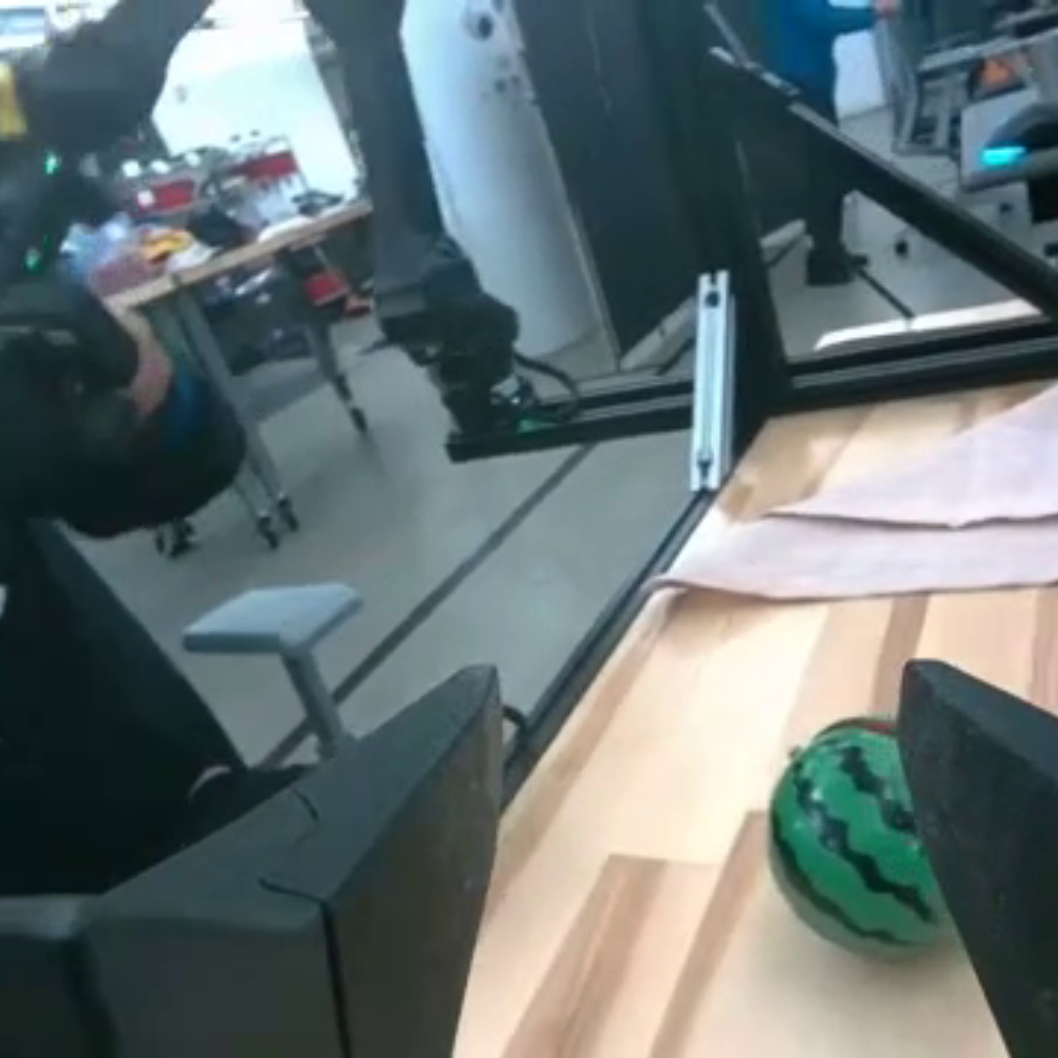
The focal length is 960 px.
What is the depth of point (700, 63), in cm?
57.2
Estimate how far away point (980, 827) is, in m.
0.09
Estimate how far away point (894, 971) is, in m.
0.26
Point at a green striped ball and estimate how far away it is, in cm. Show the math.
Position in the image: (853, 871)
Opposite edges: (814, 738), (878, 955)
Size in the image = √((878 - 814)² + (955 - 738)²) = 226 px
Physical size ≈ 5.6 cm
Depth = focal length · physical size / size in the image = 960 · 5.6 / 226 = 23.8 cm
